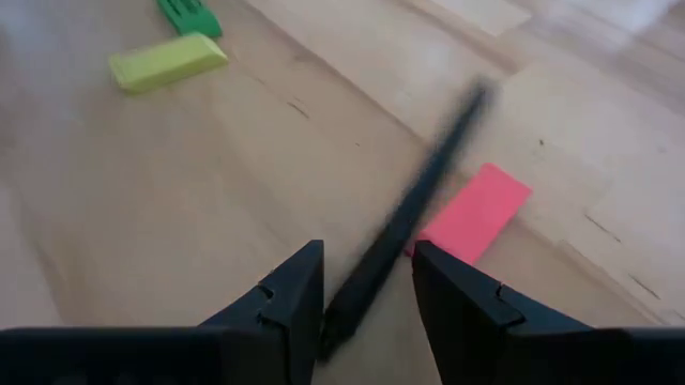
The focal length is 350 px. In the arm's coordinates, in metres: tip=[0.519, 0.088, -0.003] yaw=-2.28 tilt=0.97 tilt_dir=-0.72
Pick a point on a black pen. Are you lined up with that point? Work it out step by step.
Black pen: at (416, 203)
Where the gripper would land, going straight down: (372, 258)
Gap right in the picture ≈ 0.017 m
Gap up in the picture ≈ 0.023 m
Picture right, in the arm's axes = (cos(yaw), sin(yaw)) = (cos(-2.28), sin(-2.28)) = (-0.651, -0.759)
Picture up, in the arm's axes = (-sin(yaw), cos(yaw)) = (0.759, -0.651)
Move = gap right * picture right + gap up * picture up = 0.017 * (-0.651, -0.759) + 0.023 * (0.759, -0.651) = (0.006, -0.028) m
New position = tip + move = (0.519, 0.088) + (0.006, -0.028) = (0.525, 0.060) m
Length of the move = sqrt(0.006^2 + (-0.028)^2) = 0.029 m
Lined up (within 0.02 m)? 0.029 >= 0.02, so no
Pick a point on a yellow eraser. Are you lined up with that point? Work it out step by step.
Yellow eraser: at (166, 61)
Where the gripper would land, going straight down: (372, 258)
Gap right in the picture ≈ -0.091 m
Gap up in the picture ≈ 0.095 m
Picture right, in the arm's axes = (cos(yaw), sin(yaw)) = (cos(-2.28), sin(-2.28)) = (-0.651, -0.759)
Picture up, in the arm's axes = (-sin(yaw), cos(yaw)) = (0.759, -0.651)
Move = gap right * picture right + gap up * picture up = -0.091 * (-0.651, -0.759) + 0.095 * (0.759, -0.651) = (0.131, 0.007) m
New position = tip + move = (0.519, 0.088) + (0.131, 0.007) = (0.650, 0.095) m
Length of the move = sqrt(0.131^2 + 0.007^2) = 0.131 m
Lined up (within 0.02 m)? 0.131 >= 0.02, so no
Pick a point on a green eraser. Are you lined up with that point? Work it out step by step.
Green eraser: at (192, 16)
Where the gripper would land, going straight down: (372, 258)
Gap right in the picture ≈ -0.089 m
Gap up in the picture ≈ 0.134 m
Picture right, in the arm's axes = (cos(yaw), sin(yaw)) = (cos(-2.28), sin(-2.28)) = (-0.651, -0.759)
Picture up, in the arm's axes = (-sin(yaw), cos(yaw)) = (0.759, -0.651)
Move = gap right * picture right + gap up * picture up = -0.089 * (-0.651, -0.759) + 0.134 * (0.759, -0.651) = (0.160, -0.020) m
New position = tip + move = (0.519, 0.088) + (0.160, -0.020) = (0.679, 0.068) m
Length of the move = sqrt(0.160^2 + (-0.020)^2) = 0.161 m
Lined up (within 0.02 m)? 0.161 >= 0.02, so no
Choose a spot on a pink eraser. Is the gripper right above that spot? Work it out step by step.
Pink eraser: at (477, 214)
Where the gripper would land, going straight down: (372, 258)
Gap right in the picture ≈ 0.037 m
Gap up in the picture ≈ 0.016 m
Picture right, in the arm's axes = (cos(yaw), sin(yaw)) = (cos(-2.28), sin(-2.28)) = (-0.651, -0.759)
Picture up, in the arm's axes = (-sin(yaw), cos(yaw)) = (0.759, -0.651)
Move = gap right * picture right + gap up * picture up = 0.037 * (-0.651, -0.759) + 0.016 * (0.759, -0.651) = (-0.012, -0.038) m
New position = tip + move = (0.519, 0.088) + (-0.012, -0.038) = (0.507, 0.050) m
Length of the move = sqrt((-0.012)^2 + (-0.038)^2) = 0.040 m
Lined up (within 0.02 m)? 0.040 >= 0.02, so no
